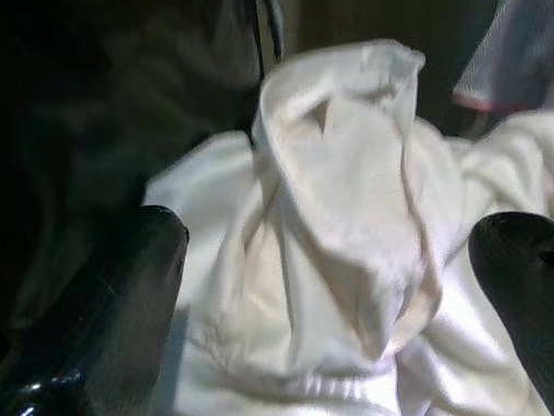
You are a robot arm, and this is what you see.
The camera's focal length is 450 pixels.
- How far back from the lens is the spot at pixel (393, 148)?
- 181 millimetres.
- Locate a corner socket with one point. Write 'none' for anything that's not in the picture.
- none
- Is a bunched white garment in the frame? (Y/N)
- Y.
